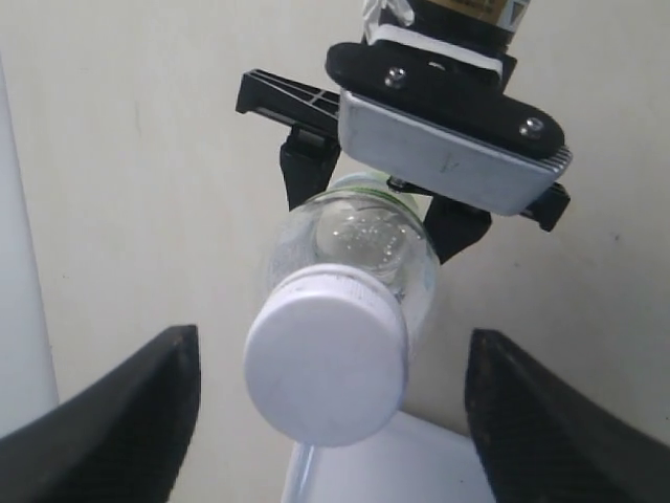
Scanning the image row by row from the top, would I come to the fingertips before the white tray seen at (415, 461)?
yes
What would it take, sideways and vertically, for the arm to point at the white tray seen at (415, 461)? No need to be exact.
right 0.05 m, down 0.19 m
